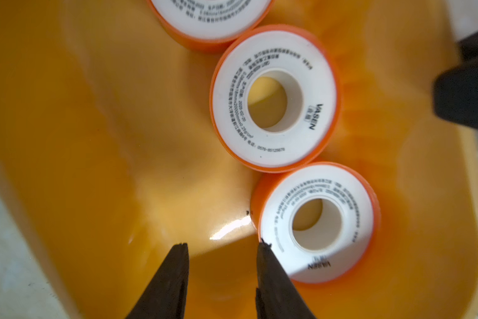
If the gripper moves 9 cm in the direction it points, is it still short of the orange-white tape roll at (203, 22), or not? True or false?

False.

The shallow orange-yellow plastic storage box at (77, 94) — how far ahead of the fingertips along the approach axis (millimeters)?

About 49 mm.

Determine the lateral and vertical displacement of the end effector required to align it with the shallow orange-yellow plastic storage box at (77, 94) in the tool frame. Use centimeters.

Aligning the claw with the shallow orange-yellow plastic storage box at (77, 94) in the tool frame takes 7.6 cm left and 5.7 cm up.

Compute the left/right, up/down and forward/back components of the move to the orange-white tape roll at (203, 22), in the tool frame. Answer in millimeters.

In the end effector's frame, the offset from the fingertips to the orange-white tape roll at (203, 22) is 6 mm left, 89 mm up and 53 mm forward.

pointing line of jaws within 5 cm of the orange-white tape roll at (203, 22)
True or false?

False.

